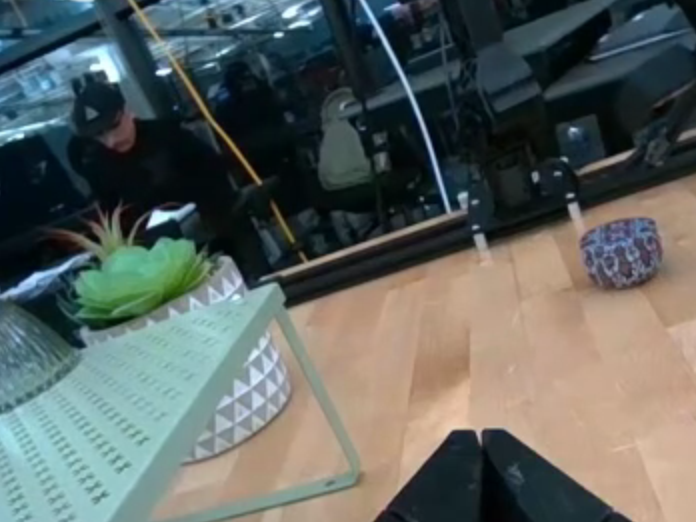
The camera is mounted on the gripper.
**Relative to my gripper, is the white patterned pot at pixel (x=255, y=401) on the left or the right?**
left

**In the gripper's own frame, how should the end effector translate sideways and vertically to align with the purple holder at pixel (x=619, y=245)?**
0.150 metres to the right, 0.044 metres down

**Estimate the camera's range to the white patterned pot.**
0.530 metres

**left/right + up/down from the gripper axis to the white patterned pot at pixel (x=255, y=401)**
0.142 metres to the left, 0.169 metres down

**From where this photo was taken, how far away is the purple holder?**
0.510 metres

